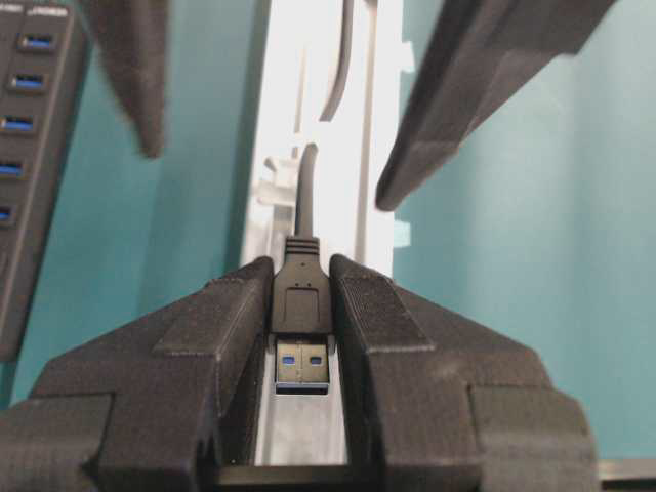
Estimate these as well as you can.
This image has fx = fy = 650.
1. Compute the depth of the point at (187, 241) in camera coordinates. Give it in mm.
Approx. 283 millimetres
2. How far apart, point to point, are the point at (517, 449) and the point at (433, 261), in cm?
Approx. 21.8 centimetres
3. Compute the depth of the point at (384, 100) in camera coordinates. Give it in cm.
Approx. 28.7 centimetres
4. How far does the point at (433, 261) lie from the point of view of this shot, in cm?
Approx. 28.4 centimetres
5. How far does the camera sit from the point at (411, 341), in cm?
Approx. 8.8 centimetres
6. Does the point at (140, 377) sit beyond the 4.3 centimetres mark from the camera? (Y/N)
Y
